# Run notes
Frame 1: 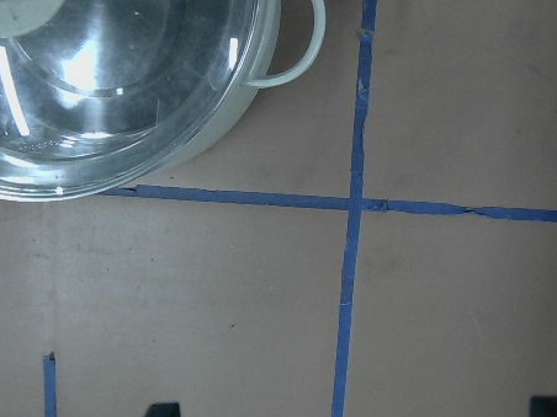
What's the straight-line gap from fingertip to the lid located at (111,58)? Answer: The lid located at (111,58) is 10.2 inches away.
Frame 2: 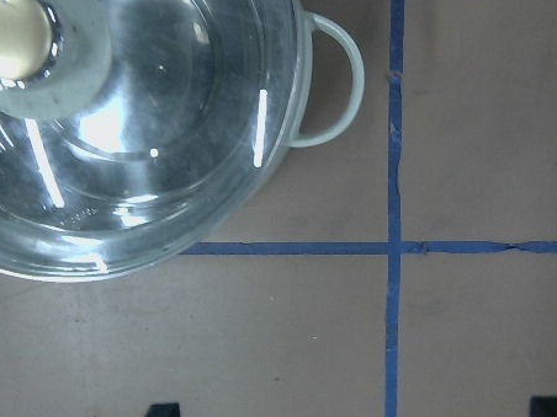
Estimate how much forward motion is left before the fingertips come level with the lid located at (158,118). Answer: That'd be 9.1 inches.
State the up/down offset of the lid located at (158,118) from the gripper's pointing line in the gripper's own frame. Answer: Move 3.6 inches up.
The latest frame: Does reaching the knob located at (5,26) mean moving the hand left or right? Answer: Looks like left.
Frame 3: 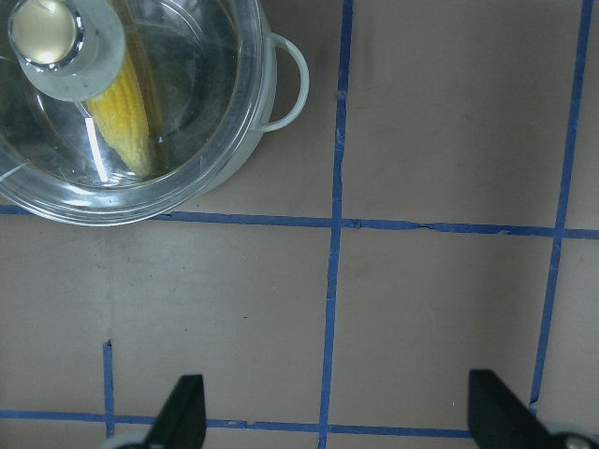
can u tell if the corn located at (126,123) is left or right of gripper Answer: My answer: left.
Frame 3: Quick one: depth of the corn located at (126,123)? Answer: About 13.8 inches.
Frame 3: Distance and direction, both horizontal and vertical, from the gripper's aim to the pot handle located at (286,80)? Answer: About 1.1 inches to the left and 6.7 inches up.
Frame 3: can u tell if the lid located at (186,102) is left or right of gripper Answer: Should be left.
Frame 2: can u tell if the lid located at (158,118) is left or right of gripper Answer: My answer: left.
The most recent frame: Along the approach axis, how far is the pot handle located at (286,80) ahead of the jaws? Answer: The pot handle located at (286,80) is 11.6 inches ahead.
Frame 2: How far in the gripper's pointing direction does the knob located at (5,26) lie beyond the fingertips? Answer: 3.3 inches.
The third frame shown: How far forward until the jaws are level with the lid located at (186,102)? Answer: Looks like 10.3 inches.
